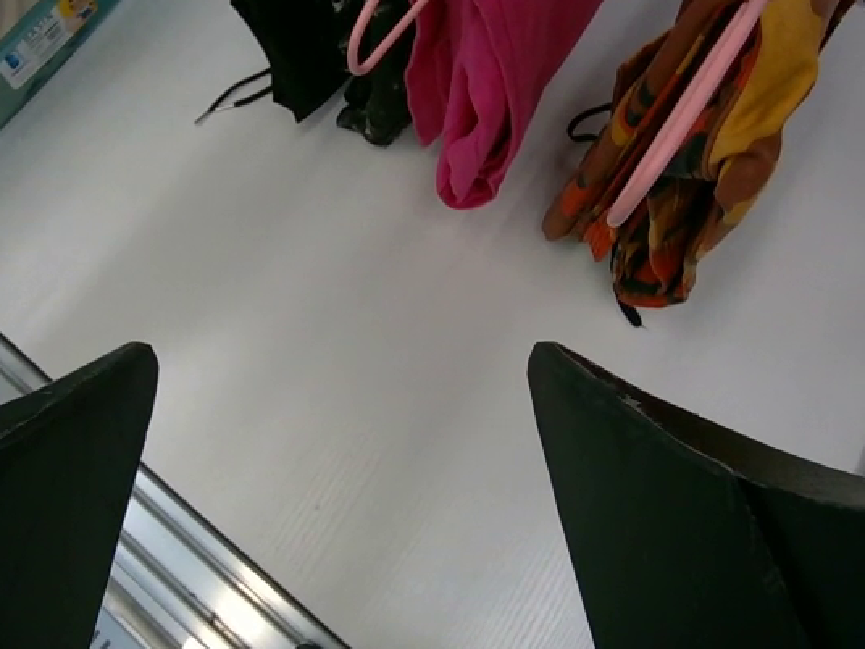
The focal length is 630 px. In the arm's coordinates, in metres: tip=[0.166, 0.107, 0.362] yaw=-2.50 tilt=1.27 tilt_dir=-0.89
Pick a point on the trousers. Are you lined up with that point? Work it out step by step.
Trousers: at (284, 4)
Spot straight below the gripper: (403, 475)
Offset right in the picture ≈ -0.065 m
Offset up in the picture ≈ 0.291 m
Picture right, in the arm's axes = (cos(yaw), sin(yaw)) = (cos(-2.50), sin(-2.50)) = (-0.801, -0.598)
Picture up, in the arm's axes = (-sin(yaw), cos(yaw)) = (0.598, -0.801)
Move = offset right × picture right + offset up × picture up = -0.065 × (-0.801, -0.598) + 0.291 × (0.598, -0.801) = (0.226, -0.194) m
Goal = tip + move = (0.166, 0.107) + (0.226, -0.194) = (0.392, -0.087) m
Length of the move = √(0.226² + (-0.194)²) = 0.298 m
Lined up (within 0.02 m)? 0.298 ≥ 0.02, so no
